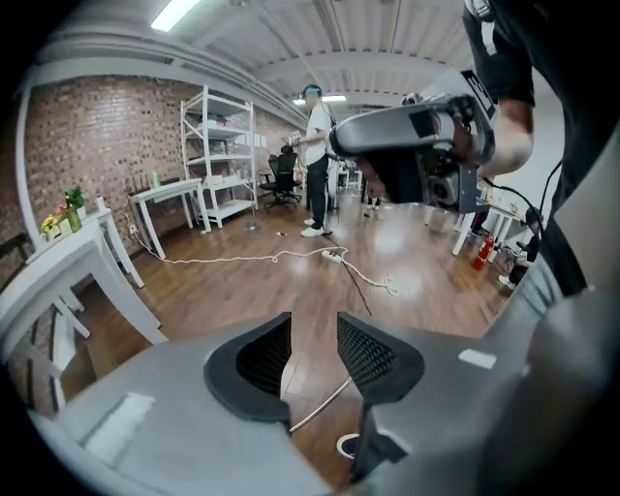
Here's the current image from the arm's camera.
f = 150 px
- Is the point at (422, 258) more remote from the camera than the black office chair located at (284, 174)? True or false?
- false
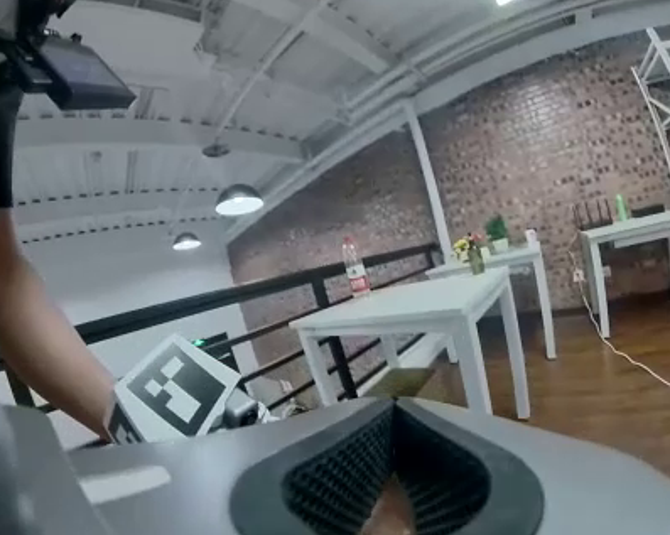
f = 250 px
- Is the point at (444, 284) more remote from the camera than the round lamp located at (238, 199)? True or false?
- false
